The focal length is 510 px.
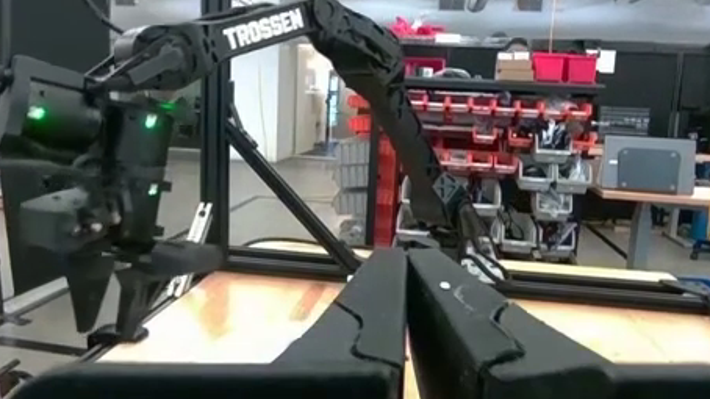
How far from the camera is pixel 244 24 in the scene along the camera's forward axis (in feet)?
1.57

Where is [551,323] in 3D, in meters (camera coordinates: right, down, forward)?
(0.246, 0.154, 0.643)

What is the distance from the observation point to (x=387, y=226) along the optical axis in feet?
8.32

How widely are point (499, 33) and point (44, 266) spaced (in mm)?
4078

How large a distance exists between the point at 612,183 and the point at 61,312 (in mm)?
2748

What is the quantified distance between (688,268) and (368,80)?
3479mm

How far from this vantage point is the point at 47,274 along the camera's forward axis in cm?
297.7

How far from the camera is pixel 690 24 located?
439.1 cm

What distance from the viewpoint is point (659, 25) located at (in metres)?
4.43

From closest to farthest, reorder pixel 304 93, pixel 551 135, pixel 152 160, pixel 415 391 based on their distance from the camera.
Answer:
1. pixel 152 160
2. pixel 415 391
3. pixel 551 135
4. pixel 304 93

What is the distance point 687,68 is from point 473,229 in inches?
149.37

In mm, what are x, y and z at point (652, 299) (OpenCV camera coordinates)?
(406, 136, 693)

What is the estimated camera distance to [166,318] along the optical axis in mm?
616

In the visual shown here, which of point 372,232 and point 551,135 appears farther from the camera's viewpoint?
point 372,232

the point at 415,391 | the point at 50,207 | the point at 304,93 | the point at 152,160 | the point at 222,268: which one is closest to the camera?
the point at 50,207

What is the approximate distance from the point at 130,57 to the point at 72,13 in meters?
2.84

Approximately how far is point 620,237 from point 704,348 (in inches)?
130.45

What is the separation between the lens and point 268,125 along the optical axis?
4467mm

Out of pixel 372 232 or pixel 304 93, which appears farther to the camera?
pixel 304 93

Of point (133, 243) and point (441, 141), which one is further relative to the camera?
point (441, 141)

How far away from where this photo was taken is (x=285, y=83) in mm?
4473

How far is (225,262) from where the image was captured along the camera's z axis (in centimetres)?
78.9

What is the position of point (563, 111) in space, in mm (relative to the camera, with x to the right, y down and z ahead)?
(870, -367, 2086)
